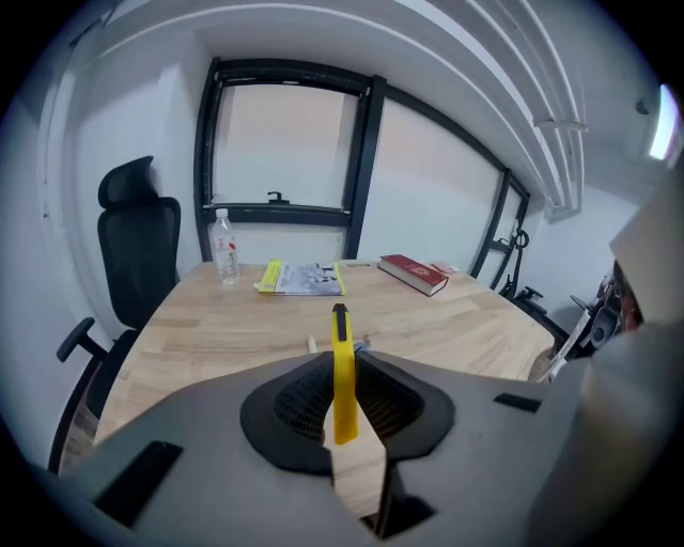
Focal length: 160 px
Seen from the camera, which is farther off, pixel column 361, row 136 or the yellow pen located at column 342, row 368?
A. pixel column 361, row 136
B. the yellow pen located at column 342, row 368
A.
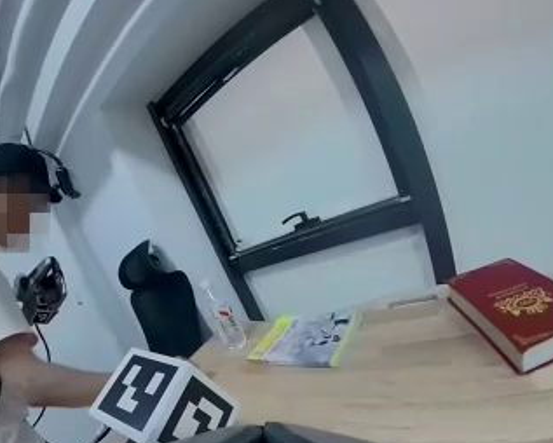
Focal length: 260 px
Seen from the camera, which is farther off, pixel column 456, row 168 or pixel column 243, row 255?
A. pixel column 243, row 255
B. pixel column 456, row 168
A.
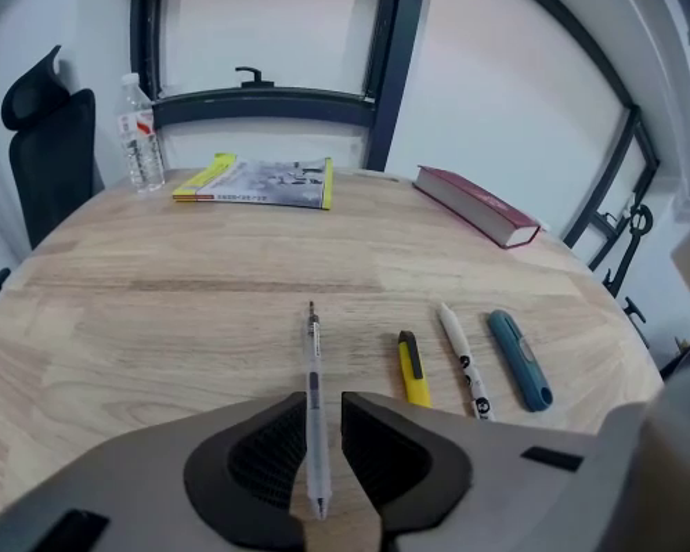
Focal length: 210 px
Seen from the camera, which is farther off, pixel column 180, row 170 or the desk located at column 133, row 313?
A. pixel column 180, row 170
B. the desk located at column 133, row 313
A.
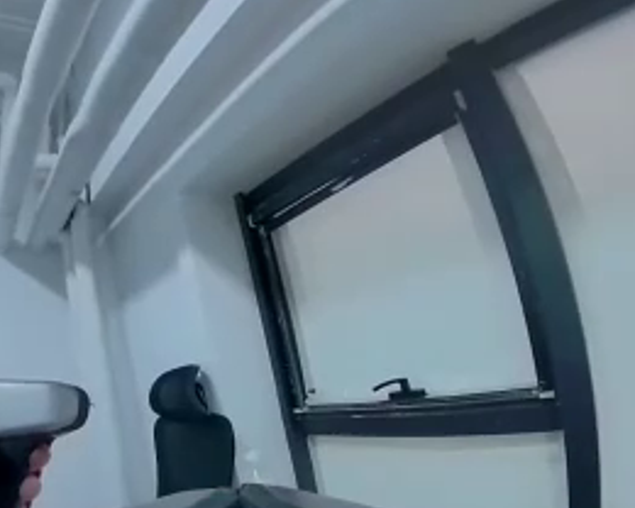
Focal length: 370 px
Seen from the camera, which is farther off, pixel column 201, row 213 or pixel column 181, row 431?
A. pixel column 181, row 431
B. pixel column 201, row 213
B.
